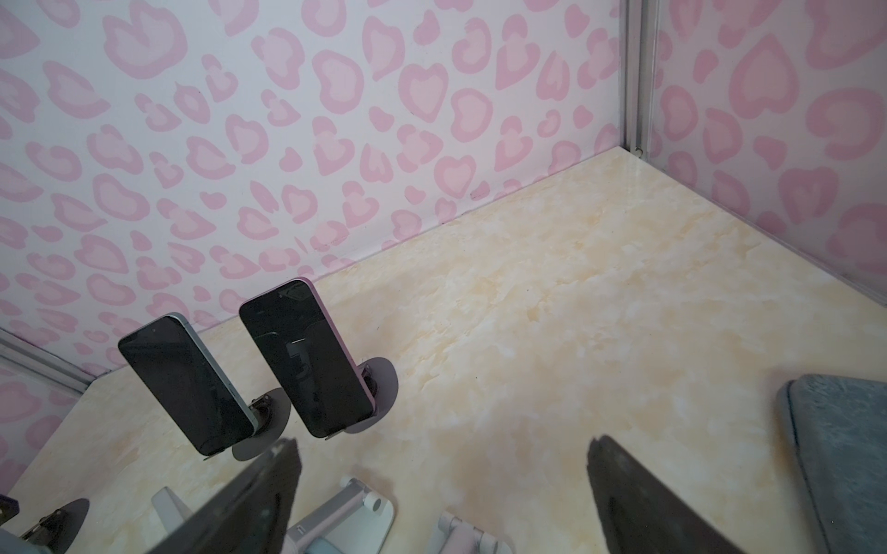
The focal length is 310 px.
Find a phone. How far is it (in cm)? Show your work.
Position in the image: (164, 351)
Opposite edges: (146, 325), (231, 445)
Size in pixels = √((231 - 146)² + (445 - 325)²) = 147 px
True size ≈ 14.5 cm
Depth = focal length × true size / size in pixels = 310 × 14.5 / 147 = 30.6 cm
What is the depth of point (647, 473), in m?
0.075
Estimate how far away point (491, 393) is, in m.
0.309
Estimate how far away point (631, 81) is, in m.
0.461
